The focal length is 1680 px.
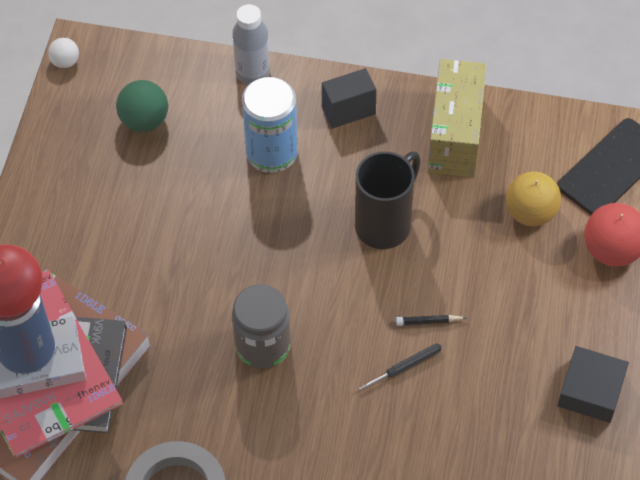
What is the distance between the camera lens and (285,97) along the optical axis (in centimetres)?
204.4

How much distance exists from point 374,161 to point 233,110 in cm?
25.1

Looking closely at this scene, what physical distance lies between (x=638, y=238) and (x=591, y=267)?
0.078 meters

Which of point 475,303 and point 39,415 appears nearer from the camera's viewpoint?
point 39,415

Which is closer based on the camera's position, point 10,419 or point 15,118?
point 10,419

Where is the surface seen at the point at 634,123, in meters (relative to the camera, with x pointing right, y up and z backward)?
(0.404, 0.150, -2.158)

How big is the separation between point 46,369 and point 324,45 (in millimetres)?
1472

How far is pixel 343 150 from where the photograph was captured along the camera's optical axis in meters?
2.151

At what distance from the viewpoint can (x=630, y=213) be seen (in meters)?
2.017

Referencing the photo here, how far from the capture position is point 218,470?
1.899m

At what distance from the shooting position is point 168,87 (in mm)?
2204

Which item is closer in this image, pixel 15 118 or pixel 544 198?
pixel 544 198

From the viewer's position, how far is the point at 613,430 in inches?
76.62

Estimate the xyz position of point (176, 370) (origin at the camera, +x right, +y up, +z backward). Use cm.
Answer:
(-17.0, -15.5, -199.1)

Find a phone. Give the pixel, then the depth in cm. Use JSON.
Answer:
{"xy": [605, 169], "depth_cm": 212.2}

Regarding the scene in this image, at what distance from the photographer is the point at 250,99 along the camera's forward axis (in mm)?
2043

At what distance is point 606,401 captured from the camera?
1928mm

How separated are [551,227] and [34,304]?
2.178 ft

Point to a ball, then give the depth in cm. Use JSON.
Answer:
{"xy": [142, 106], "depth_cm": 211.5}
